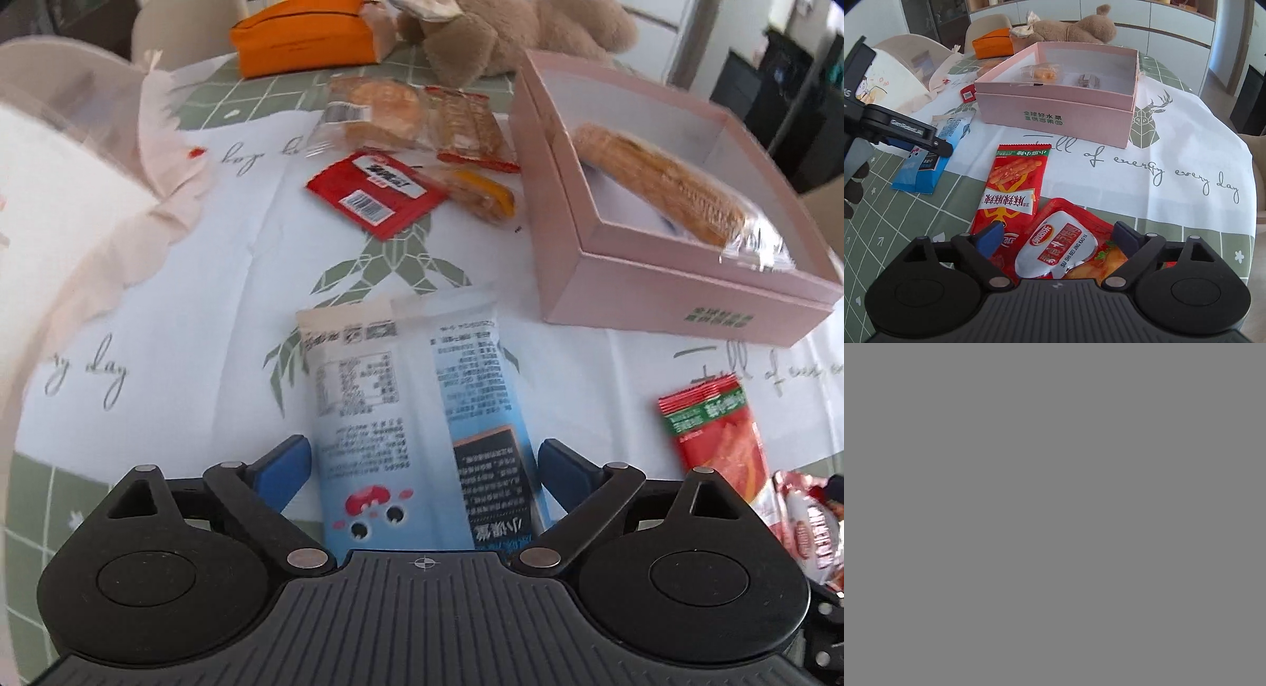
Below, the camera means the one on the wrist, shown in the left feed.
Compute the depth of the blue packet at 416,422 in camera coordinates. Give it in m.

0.147 m from the camera.

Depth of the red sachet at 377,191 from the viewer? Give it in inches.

I'd estimate 8.7 in.

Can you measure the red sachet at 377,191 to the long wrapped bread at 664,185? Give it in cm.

I'd say 16.4 cm.

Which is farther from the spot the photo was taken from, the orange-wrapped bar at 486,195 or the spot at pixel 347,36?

I'd go with the spot at pixel 347,36.

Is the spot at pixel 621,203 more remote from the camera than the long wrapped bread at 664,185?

yes

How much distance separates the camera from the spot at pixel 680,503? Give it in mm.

Depth: 69 mm.

